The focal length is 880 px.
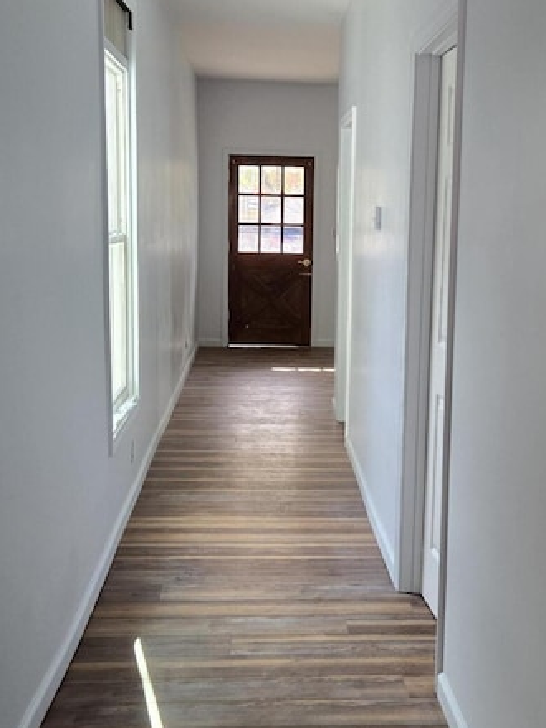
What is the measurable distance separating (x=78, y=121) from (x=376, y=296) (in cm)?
179

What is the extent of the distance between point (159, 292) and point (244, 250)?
12.6 feet

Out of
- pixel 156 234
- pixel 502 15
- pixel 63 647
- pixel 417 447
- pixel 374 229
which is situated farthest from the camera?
pixel 156 234

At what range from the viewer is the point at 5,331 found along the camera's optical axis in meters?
2.08

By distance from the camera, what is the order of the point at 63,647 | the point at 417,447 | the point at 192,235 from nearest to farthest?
1. the point at 63,647
2. the point at 417,447
3. the point at 192,235

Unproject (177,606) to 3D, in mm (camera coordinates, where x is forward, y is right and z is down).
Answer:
(3254, -345, 881)

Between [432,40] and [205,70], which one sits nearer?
[432,40]

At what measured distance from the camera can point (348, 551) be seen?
3.81 metres

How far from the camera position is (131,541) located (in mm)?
3875

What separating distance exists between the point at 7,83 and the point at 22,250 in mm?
398

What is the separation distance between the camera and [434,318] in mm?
3197

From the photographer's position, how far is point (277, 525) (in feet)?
13.5

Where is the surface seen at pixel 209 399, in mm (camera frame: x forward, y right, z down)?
(6765, -482, 268)

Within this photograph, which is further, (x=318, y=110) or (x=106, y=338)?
(x=318, y=110)

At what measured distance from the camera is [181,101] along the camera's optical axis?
22.8 ft

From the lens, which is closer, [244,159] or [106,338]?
[106,338]

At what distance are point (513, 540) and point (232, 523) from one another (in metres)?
2.34

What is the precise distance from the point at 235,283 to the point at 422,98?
6.20m

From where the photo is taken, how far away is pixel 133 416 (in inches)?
167

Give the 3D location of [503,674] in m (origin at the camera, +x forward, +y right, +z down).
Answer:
(1.99, 0.52, 0.70)

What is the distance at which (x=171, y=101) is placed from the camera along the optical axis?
6.08m

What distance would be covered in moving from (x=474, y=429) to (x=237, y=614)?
1355mm

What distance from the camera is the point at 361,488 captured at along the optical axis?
458 centimetres
